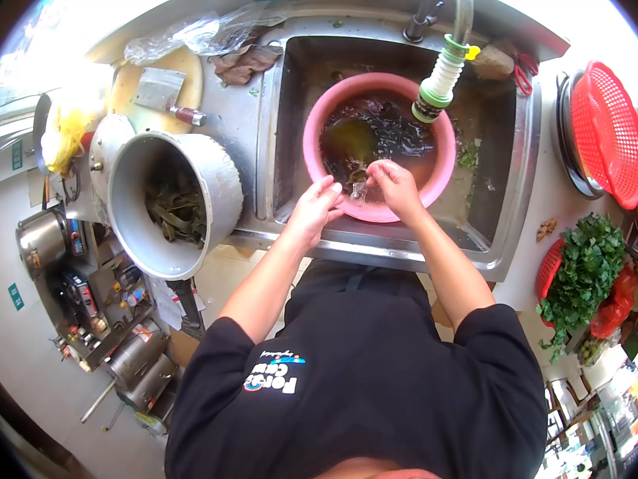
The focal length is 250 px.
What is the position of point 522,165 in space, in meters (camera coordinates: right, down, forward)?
(0.433, -0.164, 0.376)

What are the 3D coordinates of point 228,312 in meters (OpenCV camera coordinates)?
(-0.141, 0.112, 0.354)

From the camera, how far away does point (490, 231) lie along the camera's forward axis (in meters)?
0.471

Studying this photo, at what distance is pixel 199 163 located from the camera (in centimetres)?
33.7

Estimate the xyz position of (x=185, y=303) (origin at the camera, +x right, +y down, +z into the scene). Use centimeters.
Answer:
(-28.9, 13.6, 46.5)

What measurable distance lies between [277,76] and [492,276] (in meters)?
0.648

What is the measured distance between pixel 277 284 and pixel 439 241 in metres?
0.269

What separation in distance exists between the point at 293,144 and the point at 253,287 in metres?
0.406

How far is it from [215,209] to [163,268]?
0.194 meters

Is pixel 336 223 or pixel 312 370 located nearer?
pixel 312 370

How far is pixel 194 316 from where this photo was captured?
0.478 meters

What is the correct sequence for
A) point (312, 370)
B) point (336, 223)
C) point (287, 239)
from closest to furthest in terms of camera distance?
point (312, 370)
point (287, 239)
point (336, 223)

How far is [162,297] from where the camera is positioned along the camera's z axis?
5.904ft

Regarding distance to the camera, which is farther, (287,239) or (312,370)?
(287,239)

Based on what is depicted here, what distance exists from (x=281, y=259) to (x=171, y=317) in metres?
2.060

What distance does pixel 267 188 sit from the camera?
0.500m

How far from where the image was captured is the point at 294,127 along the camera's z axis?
0.579 metres

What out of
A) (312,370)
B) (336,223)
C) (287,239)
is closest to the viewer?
(312,370)

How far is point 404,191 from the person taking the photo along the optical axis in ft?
1.296

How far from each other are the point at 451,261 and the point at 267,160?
0.390 m

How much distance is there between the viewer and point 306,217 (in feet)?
1.299

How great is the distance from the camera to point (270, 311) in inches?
15.07
